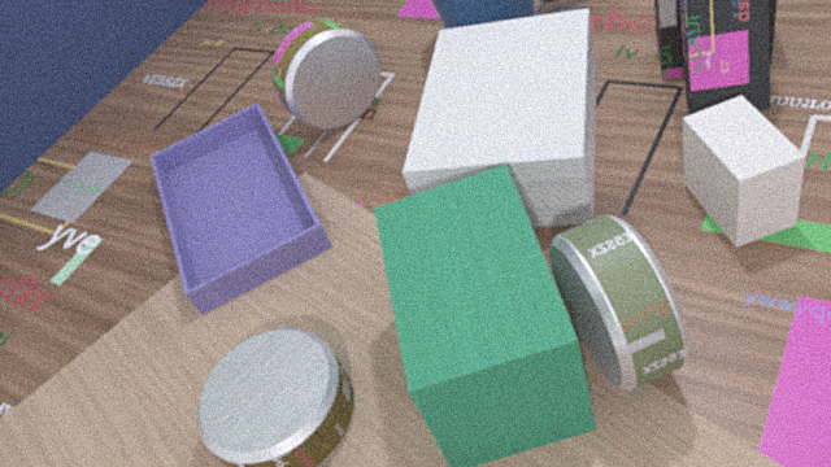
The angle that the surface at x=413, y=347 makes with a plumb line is 90 degrees.
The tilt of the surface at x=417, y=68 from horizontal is 0 degrees.
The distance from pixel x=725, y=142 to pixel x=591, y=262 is 0.131m.
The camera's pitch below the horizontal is 45 degrees.
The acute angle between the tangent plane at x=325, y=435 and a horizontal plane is 90 degrees.
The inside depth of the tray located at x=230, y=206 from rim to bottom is 0.021m.
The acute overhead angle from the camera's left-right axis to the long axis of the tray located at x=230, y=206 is 66 degrees.
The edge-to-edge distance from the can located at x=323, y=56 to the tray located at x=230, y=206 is 0.019m.
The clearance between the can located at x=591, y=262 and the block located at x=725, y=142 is 0.072m.
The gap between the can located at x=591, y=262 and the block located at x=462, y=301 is 0.006m.
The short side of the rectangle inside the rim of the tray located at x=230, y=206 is 0.096m.
